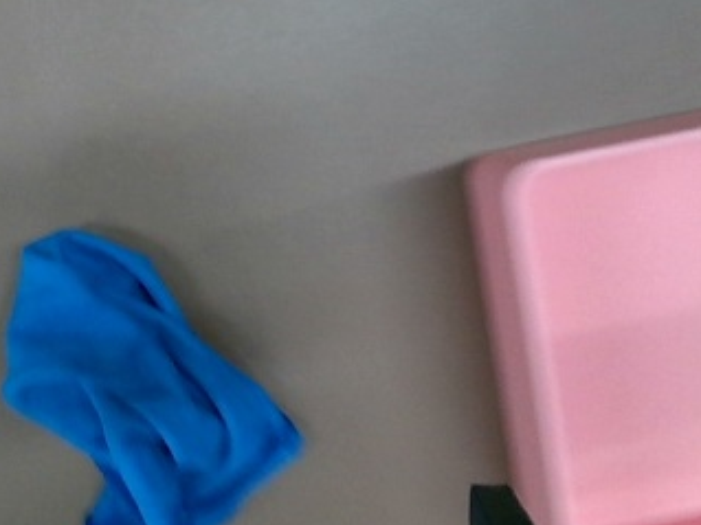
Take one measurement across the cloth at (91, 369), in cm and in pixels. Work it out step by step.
True size ≈ 16.0 cm
Edges: (18, 286), (225, 520)
Size in pixels = √((225 − 18)² + (520 − 286)²) = 312 px
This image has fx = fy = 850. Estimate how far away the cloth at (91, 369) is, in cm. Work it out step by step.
Depth = focal length × true size ÷ size in pixels = 850 × 16.0 ÷ 312 = 43.6 cm
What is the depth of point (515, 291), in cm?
36.6
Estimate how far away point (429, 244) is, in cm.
43.1
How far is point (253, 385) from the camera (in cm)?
42.7
